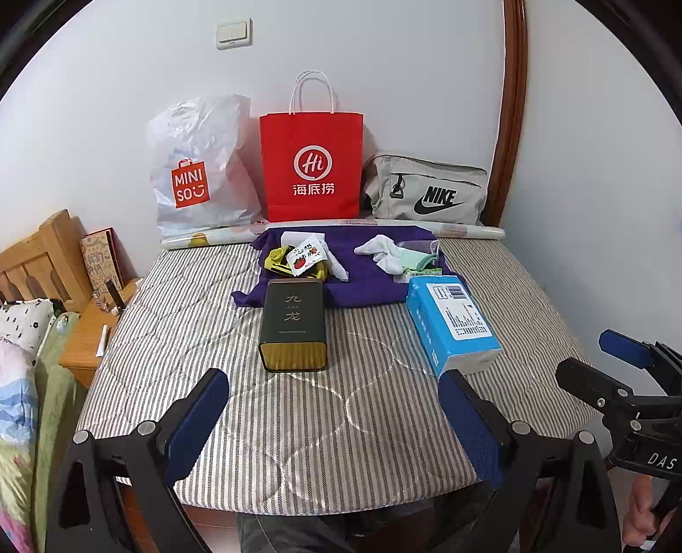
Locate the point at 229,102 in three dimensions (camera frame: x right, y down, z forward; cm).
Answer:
(-23.4, -38.1, 45.1)

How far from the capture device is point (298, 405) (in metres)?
0.290

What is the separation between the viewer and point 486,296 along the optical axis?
1.554 feet

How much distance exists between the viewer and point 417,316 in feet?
1.284

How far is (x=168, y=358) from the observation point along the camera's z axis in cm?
32.2

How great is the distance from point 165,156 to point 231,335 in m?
0.427

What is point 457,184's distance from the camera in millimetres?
623

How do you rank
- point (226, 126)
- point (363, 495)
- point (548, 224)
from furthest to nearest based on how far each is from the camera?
point (548, 224) → point (226, 126) → point (363, 495)

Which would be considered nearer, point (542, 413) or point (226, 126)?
point (542, 413)

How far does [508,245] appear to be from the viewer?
777 millimetres

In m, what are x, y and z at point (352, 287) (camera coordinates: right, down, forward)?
(0.018, 0.017, 0.412)

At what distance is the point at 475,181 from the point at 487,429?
0.726 metres

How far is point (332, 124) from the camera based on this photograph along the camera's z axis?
52.0 centimetres

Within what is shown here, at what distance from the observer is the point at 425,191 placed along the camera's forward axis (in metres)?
0.613

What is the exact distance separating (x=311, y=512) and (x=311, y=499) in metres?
0.015

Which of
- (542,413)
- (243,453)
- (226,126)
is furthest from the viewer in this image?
(226,126)

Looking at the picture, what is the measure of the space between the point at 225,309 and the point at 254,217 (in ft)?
0.903

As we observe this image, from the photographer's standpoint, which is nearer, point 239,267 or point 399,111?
point 239,267

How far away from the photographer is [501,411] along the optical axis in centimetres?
28.3

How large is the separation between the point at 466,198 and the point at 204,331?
0.668m

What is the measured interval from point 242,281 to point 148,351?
0.215 meters

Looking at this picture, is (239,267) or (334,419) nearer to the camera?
(334,419)

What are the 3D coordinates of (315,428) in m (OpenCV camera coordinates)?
(-0.029, 0.172, 0.268)
